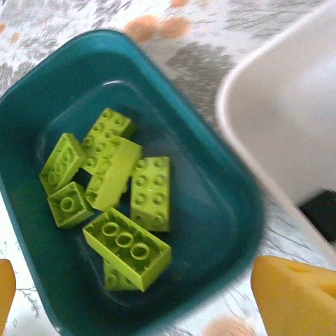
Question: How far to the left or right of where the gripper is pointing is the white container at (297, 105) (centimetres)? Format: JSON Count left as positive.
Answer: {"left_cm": -14.3}

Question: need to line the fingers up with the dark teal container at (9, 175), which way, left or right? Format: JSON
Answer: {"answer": "left"}

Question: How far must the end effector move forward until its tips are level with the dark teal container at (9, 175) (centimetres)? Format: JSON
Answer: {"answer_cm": 14.9}

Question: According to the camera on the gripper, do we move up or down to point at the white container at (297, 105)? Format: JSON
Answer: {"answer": "up"}

